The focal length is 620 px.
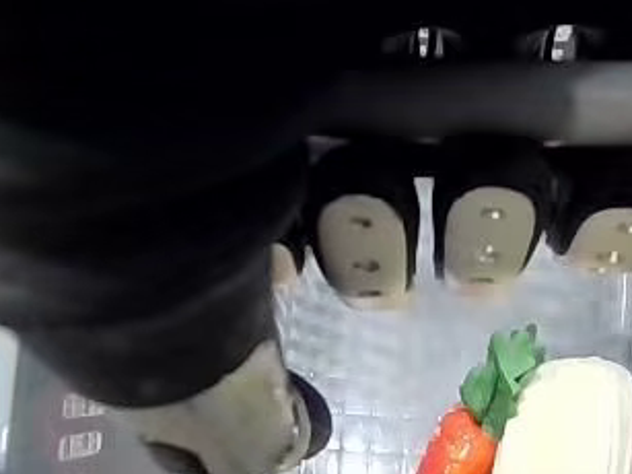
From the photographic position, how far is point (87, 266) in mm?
64

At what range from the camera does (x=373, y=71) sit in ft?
0.263

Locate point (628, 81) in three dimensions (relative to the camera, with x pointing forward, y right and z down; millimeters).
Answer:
(72, 37, -18)

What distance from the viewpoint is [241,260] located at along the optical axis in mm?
68

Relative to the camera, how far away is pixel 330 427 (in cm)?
12.7

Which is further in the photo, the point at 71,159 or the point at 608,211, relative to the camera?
the point at 608,211

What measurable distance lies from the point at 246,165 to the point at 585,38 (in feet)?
0.140

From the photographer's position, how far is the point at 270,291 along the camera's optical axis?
0.253ft

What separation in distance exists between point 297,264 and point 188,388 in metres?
0.027

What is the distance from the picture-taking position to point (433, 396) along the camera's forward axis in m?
0.353

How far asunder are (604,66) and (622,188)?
0.051ft

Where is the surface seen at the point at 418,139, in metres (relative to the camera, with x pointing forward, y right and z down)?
(0.084, 0.014, -0.013)

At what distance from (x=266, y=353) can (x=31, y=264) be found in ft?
0.099

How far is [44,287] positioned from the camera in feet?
0.212

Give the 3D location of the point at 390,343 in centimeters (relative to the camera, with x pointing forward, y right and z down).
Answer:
(36.6, 4.5, 6.3)

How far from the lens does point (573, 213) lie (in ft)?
0.274

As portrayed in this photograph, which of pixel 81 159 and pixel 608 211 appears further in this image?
pixel 608 211

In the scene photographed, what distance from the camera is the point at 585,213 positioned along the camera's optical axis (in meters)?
0.082

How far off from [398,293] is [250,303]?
34 mm

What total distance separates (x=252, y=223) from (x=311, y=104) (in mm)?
13
